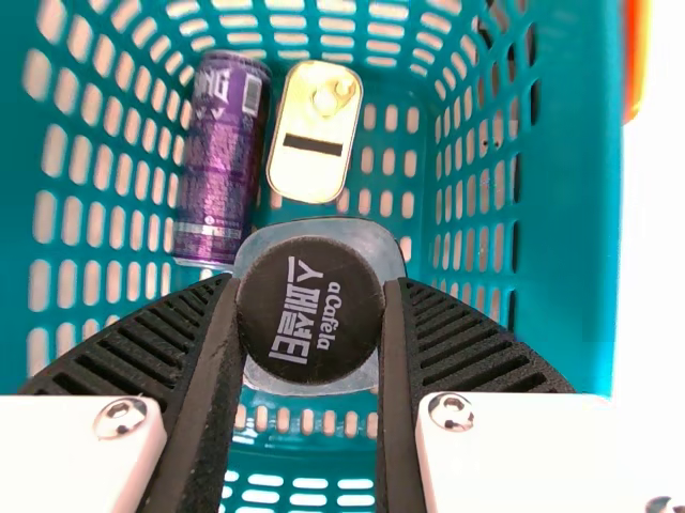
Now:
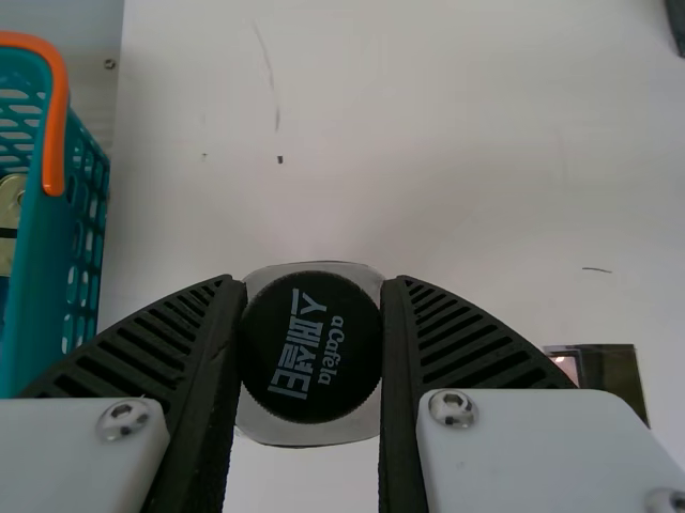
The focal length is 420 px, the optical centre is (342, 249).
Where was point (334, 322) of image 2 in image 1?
moved
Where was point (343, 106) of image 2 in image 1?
out of view
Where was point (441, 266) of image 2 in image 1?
out of view
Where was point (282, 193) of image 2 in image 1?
out of view
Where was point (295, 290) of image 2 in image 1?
moved
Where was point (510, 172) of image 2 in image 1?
out of view
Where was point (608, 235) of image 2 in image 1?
out of view
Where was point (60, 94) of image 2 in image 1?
out of view
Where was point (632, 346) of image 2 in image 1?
out of view
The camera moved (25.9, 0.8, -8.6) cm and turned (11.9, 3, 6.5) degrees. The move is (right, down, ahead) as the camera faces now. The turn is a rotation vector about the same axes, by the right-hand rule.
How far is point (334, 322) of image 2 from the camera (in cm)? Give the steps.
In image 1: it moved, so can't triangulate
Depth by eye ≈ 10.8 cm
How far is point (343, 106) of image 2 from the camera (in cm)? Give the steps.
In image 1: out of view, so can't triangulate
Depth by eye ≈ 33.4 cm
